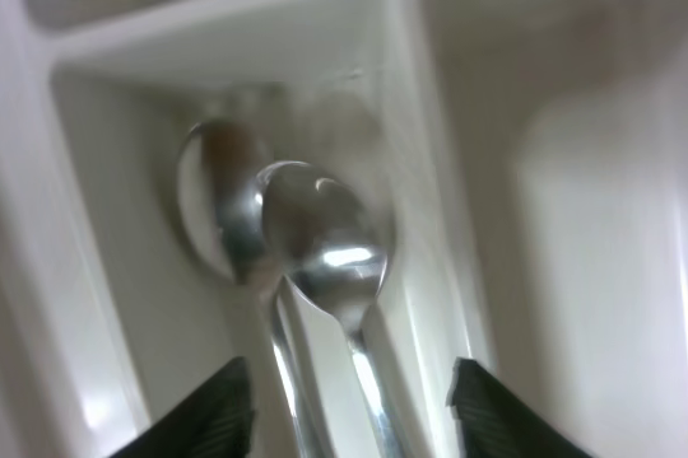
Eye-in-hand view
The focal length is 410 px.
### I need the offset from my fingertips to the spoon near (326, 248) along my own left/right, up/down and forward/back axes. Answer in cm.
0.9 cm left, 0.2 cm up, 6.1 cm forward.

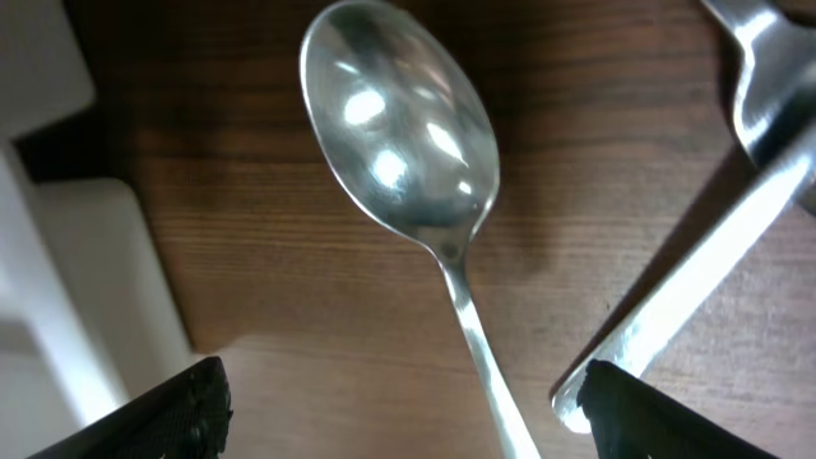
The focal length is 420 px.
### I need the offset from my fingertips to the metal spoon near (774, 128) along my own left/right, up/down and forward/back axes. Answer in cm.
8.1 cm right, 5.4 cm up, 1.9 cm forward.

